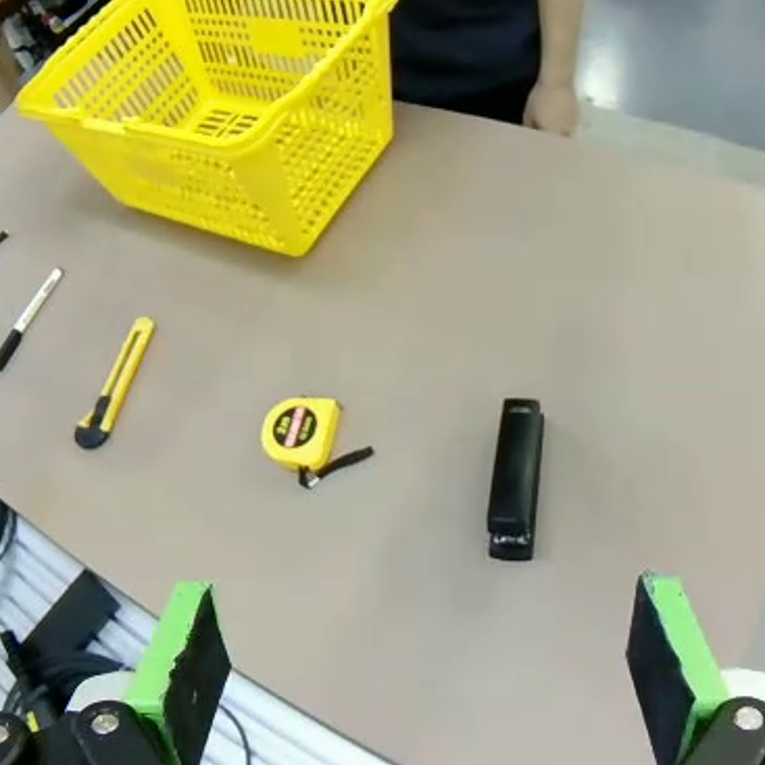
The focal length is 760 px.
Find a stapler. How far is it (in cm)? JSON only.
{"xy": [517, 476], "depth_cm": 53.3}
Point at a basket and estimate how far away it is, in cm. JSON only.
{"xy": [242, 180], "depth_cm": 61.0}
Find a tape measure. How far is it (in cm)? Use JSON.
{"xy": [299, 434], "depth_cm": 61.0}
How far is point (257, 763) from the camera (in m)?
0.62
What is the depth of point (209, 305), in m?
0.73
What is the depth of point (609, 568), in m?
0.53
